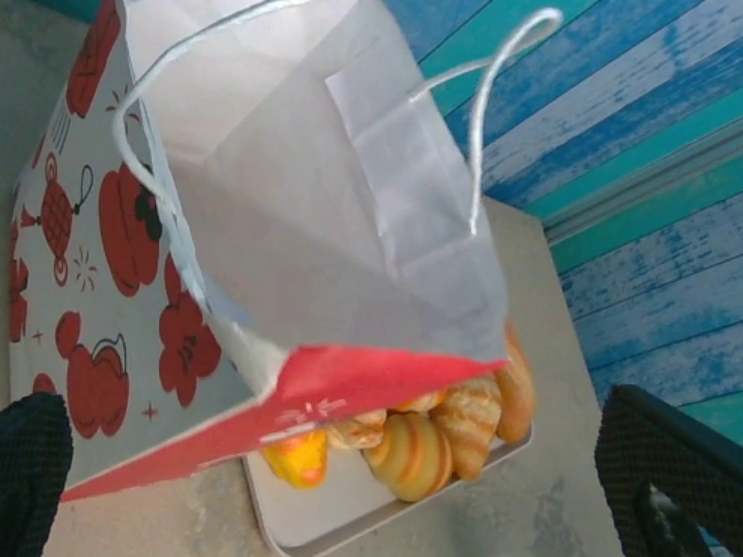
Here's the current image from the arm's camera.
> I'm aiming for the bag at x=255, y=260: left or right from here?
Left
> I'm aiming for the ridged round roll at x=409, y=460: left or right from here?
Right
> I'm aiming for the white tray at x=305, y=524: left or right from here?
Left
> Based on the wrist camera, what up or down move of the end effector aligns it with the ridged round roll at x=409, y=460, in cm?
Down 32.1 centimetres
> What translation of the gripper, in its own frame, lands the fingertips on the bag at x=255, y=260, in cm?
Left 5.2 centimetres, then down 13.1 centimetres, then forward 26.6 centimetres
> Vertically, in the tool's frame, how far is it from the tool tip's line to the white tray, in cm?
Down 32.8 centimetres
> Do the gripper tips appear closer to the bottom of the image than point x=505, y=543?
No
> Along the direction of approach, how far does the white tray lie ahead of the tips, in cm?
21.2 centimetres
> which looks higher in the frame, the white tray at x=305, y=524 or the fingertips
The fingertips
